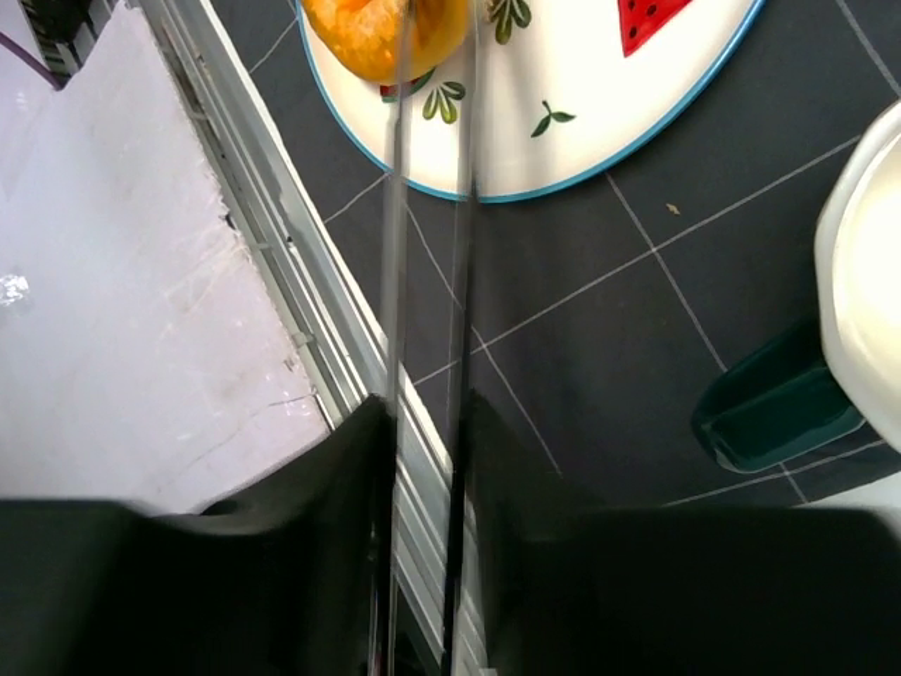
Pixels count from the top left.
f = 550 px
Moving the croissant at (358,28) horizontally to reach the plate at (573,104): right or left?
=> right
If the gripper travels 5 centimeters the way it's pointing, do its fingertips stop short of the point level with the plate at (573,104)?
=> yes
